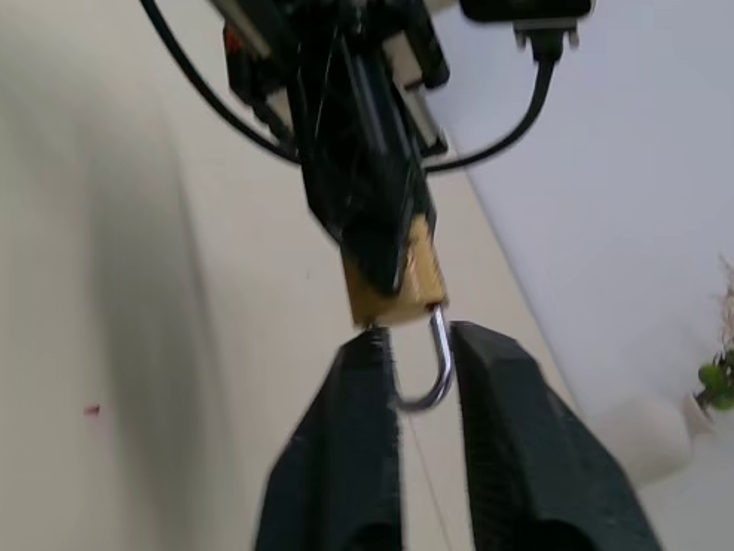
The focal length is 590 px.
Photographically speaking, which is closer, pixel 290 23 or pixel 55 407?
pixel 290 23

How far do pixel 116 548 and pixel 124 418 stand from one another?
0.049 meters

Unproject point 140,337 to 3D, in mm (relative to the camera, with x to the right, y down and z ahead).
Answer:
(-99, 27, 253)

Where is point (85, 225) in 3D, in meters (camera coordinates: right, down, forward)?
(-0.129, -0.023, 0.267)

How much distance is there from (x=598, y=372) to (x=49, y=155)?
1.988ft

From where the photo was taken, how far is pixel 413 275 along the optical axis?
12.7 cm

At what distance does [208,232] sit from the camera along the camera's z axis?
331 millimetres

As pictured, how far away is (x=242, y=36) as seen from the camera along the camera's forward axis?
0.488 feet

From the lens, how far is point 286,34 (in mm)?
149

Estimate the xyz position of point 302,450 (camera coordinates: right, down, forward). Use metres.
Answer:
(-0.008, 0.022, 0.072)

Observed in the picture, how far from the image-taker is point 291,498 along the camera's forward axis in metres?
0.067

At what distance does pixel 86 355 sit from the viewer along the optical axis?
227 millimetres

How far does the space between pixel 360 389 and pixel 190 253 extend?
0.254 metres

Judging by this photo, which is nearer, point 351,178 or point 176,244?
point 351,178

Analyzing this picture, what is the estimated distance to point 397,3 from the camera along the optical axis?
0.149 metres

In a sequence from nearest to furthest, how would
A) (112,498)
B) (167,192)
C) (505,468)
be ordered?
(505,468), (112,498), (167,192)

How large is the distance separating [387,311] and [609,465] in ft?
0.216

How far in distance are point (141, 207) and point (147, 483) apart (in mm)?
147

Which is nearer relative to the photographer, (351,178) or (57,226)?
(351,178)

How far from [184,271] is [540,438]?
260 mm

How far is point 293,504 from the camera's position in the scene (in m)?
0.066

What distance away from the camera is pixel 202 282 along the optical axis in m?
0.305

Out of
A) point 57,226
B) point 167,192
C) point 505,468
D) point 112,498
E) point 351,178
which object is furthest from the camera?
point 167,192
